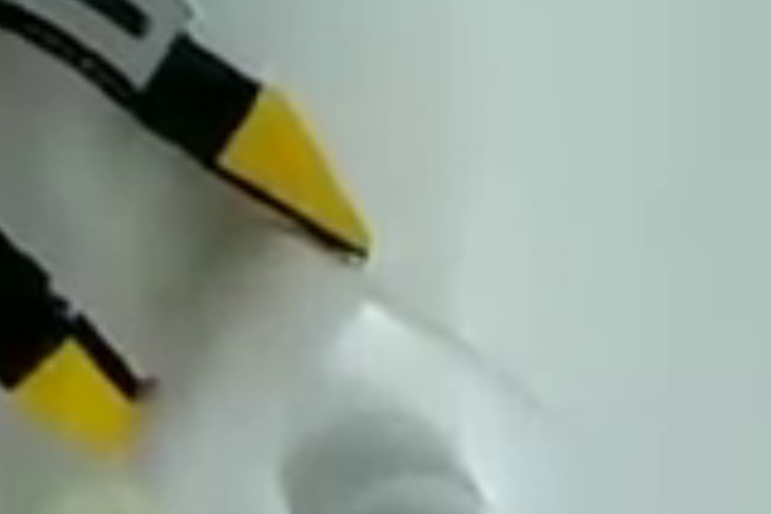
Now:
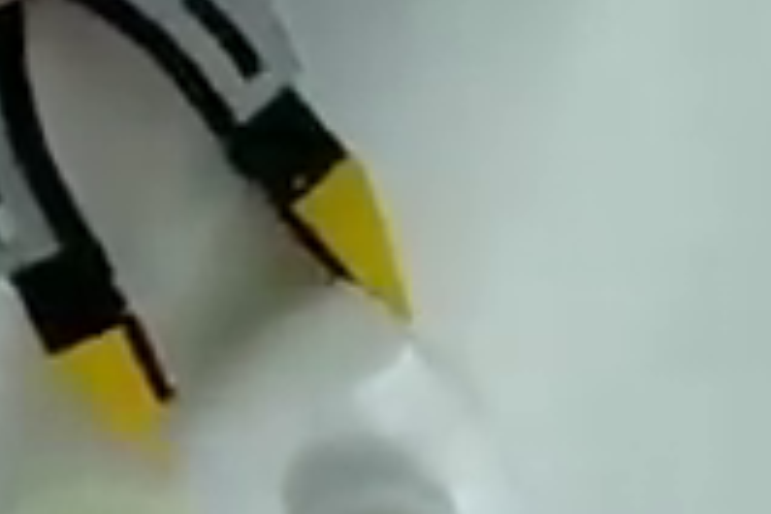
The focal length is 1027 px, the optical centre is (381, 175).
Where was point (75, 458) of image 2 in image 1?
[66, 483]
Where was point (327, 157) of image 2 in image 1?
[242, 98]
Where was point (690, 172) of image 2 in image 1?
out of view
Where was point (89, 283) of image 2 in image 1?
[27, 301]
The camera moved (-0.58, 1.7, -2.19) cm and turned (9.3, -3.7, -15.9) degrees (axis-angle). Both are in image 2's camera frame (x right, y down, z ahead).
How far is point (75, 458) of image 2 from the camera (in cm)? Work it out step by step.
In image 1: (66, 483)
Lens distortion: too large to triangulate
Depth ≈ 28.4 cm
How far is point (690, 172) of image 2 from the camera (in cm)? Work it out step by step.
In image 1: out of view, so can't triangulate
Depth ≈ 30.7 cm
